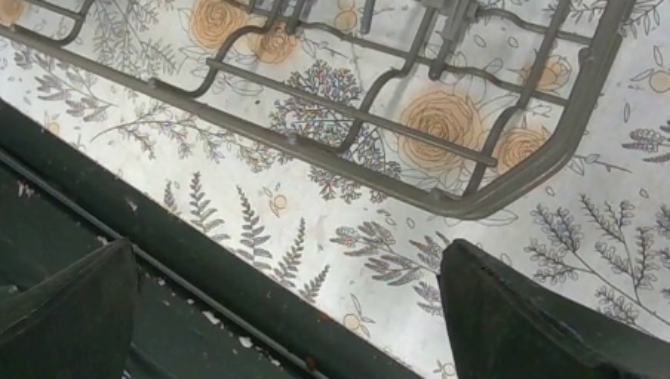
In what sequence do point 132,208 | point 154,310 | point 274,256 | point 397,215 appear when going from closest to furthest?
point 397,215 → point 274,256 → point 154,310 → point 132,208

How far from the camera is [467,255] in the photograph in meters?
0.132

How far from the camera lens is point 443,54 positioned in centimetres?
30.3

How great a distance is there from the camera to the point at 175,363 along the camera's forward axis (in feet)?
1.179

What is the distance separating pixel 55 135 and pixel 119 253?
0.322 m

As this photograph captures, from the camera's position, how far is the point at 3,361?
0.262 ft

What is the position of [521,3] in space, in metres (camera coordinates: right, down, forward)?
(0.087, -0.088, 0.305)

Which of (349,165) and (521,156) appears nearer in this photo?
(521,156)

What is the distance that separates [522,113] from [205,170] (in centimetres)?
17.4

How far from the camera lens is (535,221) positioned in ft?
0.975

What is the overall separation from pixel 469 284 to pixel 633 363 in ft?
0.163

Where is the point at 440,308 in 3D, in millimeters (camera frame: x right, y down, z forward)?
(50, 56, 310)

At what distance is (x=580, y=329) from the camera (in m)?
0.093

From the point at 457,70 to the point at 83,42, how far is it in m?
0.246

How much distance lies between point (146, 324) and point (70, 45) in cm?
19.1

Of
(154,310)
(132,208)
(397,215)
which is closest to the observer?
(397,215)

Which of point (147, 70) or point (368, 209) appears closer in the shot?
point (368, 209)

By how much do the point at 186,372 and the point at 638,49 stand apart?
0.918 ft

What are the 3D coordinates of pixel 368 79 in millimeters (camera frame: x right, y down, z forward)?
(17, -57, 332)

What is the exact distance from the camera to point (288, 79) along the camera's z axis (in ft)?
1.144

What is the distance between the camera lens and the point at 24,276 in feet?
1.327

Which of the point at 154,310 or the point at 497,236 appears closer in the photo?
the point at 497,236

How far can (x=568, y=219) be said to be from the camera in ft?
0.960
